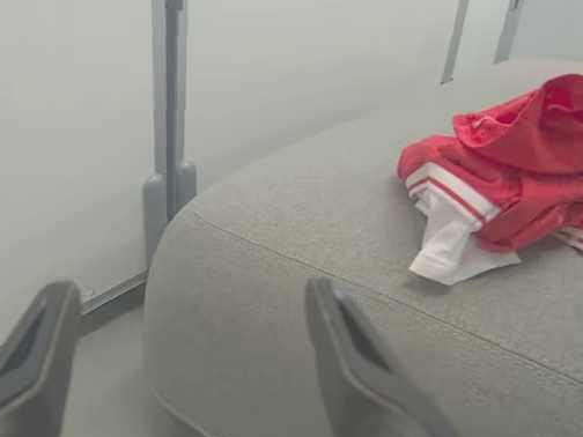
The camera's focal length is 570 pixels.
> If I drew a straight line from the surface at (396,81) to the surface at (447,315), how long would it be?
109.1 cm
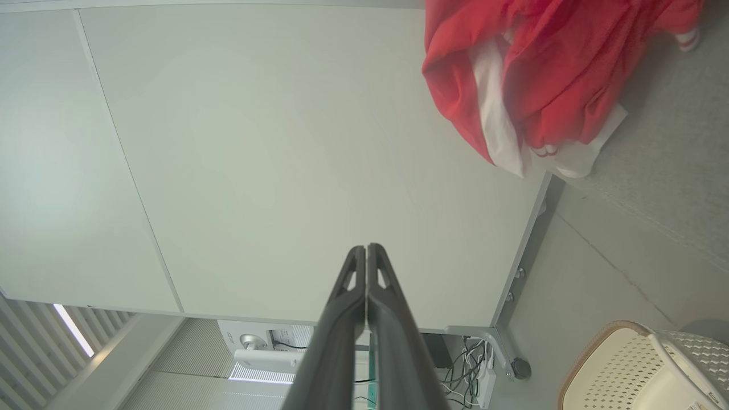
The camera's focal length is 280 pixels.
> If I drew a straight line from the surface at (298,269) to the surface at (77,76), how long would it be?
75.4 cm
